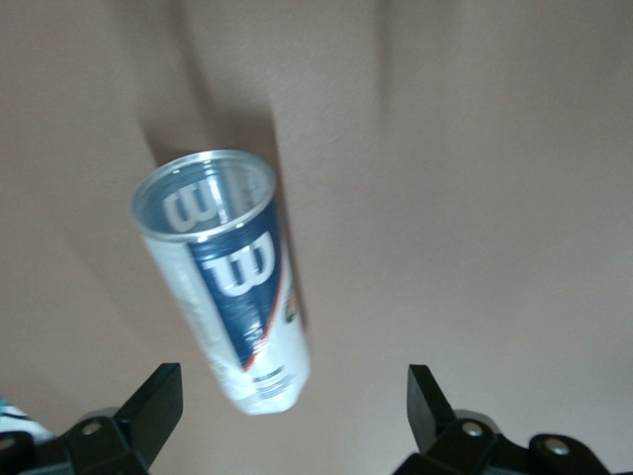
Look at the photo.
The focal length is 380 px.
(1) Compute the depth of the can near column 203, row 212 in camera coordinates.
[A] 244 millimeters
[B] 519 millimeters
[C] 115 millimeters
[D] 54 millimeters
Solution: [A]
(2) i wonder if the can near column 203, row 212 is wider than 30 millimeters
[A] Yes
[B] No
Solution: [A]
